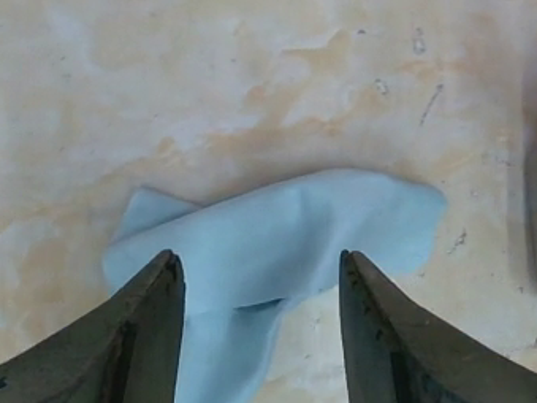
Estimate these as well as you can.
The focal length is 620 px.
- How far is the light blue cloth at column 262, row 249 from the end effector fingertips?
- about 0.063 m
